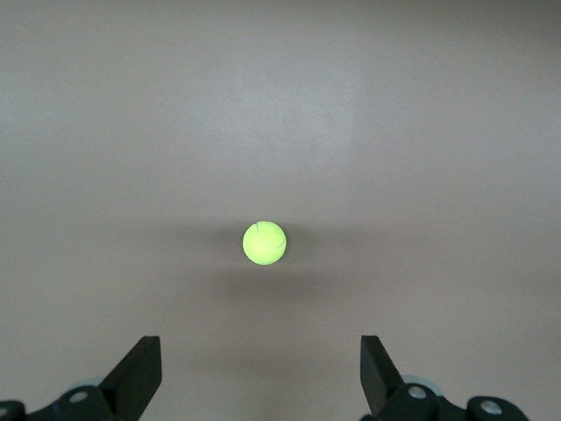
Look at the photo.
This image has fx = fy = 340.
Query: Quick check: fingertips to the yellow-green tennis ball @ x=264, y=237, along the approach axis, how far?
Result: Close to 30.1 centimetres.
